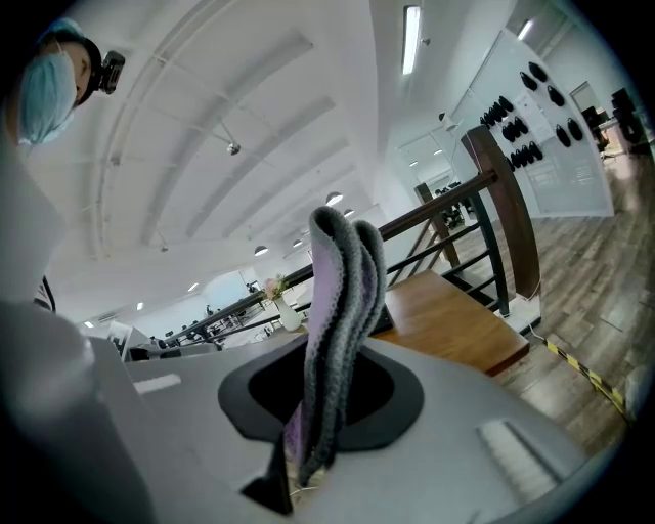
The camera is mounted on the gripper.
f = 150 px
| depth of the spot at (257, 154) (feet) | 11 |
| depth order the cloth at (338, 307) vs the spot at (461, 300) - farther | spot at (461, 300) |
| distance from the spot at (211, 165) to the cloth at (338, 307) (feet) | 15 |
| closer one (the spot at (260, 366), the spot at (425, 296)) | spot at (260, 366) |
| z offset the spot at (314, 168) from the spot at (398, 239) (feet) | 8 |
| camera depth of the spot at (211, 165) (feet) | 9 |
